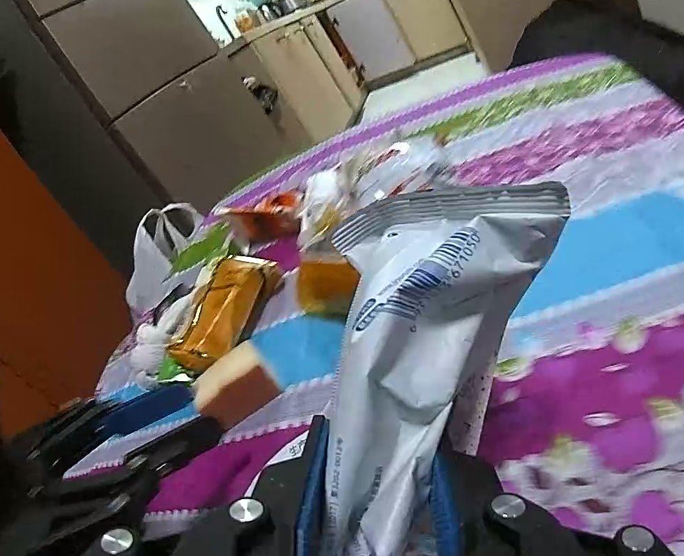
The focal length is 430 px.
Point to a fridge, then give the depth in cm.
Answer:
[93, 22], 81.7 cm

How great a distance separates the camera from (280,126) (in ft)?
5.978

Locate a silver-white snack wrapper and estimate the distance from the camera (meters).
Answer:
[424,323], 0.105 meters

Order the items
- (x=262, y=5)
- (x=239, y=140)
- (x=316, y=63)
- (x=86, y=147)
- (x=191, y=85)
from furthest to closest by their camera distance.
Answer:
1. (x=262, y=5)
2. (x=316, y=63)
3. (x=239, y=140)
4. (x=191, y=85)
5. (x=86, y=147)

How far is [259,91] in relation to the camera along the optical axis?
168.5 cm

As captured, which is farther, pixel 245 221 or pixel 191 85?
pixel 191 85

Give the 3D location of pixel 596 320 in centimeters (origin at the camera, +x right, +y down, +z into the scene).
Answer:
(11.4, 1.7, 16.7)

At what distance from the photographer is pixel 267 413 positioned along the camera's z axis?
0.239m

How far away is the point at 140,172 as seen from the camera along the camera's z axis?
95.2 cm

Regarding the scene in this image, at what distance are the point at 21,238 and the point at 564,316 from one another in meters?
1.112

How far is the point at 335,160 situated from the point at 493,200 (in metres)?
0.412

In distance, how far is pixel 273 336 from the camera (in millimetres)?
291

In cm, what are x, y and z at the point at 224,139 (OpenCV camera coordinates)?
(-35.4, -41.6, 120.3)

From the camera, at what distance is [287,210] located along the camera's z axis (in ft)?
1.289

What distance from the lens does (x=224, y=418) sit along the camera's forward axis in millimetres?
243

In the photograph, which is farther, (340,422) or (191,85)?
(191,85)

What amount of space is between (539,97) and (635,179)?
186mm

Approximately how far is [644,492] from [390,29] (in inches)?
129.49

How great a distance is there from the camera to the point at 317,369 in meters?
0.243
